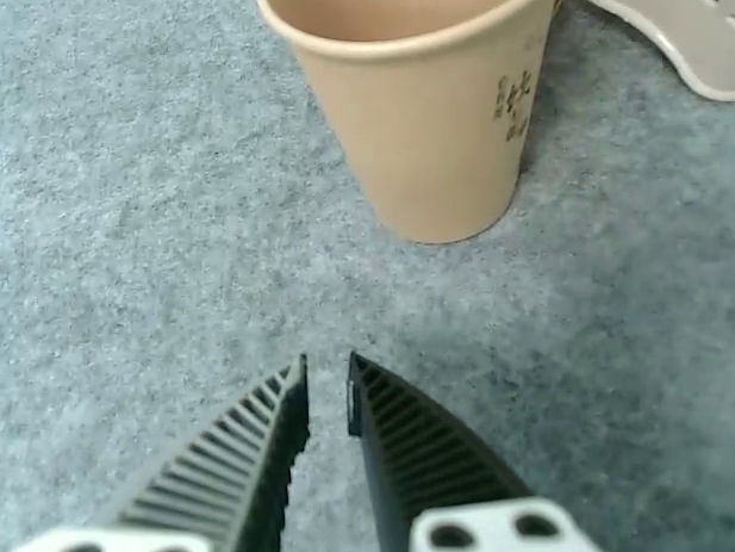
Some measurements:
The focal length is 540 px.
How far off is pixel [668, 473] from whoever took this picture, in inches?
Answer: 5.9 inches.
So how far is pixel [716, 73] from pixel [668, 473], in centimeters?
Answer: 12.5 centimeters.
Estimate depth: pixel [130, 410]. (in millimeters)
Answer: 181 millimeters.
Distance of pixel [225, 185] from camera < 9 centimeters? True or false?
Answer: False.
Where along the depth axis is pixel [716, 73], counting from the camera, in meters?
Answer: 0.177 meters.
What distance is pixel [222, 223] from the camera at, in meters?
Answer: 0.199 meters.
